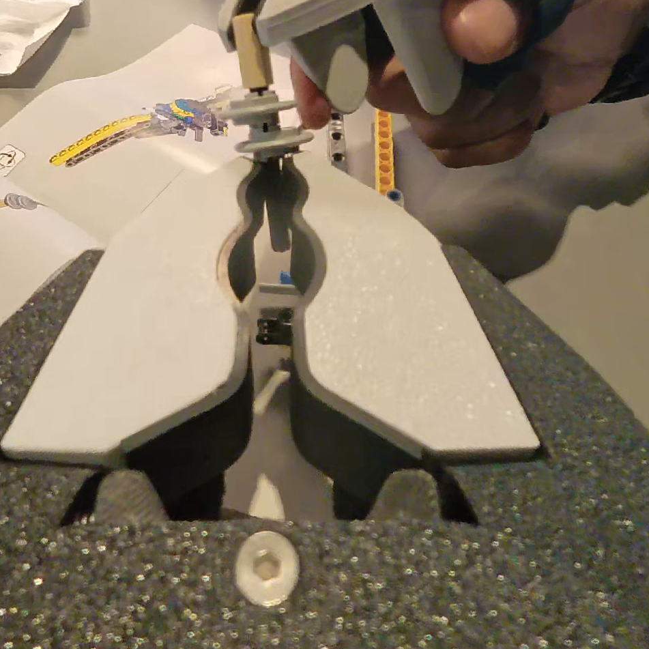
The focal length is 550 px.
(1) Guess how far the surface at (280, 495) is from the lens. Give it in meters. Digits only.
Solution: 0.202
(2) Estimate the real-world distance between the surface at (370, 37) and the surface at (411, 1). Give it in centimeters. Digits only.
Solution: 4.9
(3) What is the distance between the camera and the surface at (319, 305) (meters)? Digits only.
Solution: 0.085
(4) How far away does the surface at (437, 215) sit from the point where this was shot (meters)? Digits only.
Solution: 0.267
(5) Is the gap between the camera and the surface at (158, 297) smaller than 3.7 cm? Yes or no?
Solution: no
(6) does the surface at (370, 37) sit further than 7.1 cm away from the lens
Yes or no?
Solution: yes
